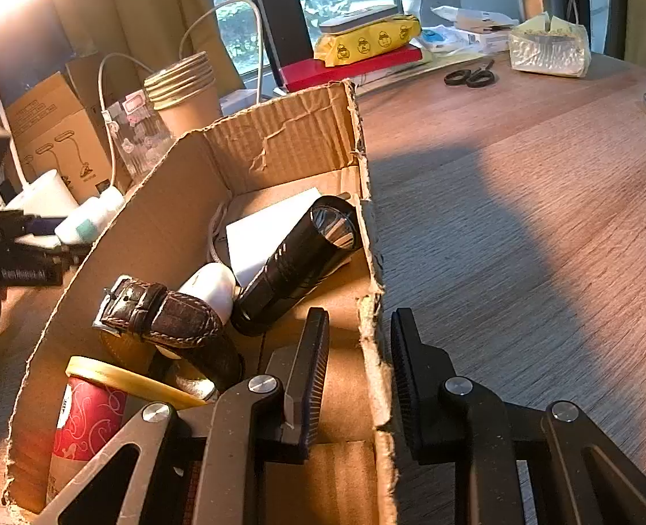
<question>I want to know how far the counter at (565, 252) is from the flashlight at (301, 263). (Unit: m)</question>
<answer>0.132 m.</answer>
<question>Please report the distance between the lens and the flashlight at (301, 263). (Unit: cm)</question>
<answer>12.0 cm.</answer>
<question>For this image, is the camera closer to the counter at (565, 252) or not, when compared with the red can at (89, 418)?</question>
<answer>No.</answer>
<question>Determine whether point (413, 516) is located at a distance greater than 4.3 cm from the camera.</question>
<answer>Yes.</answer>
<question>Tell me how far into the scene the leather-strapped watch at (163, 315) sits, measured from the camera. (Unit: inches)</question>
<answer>4.5 in.</answer>
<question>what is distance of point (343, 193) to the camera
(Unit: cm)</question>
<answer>22.7 cm.</answer>
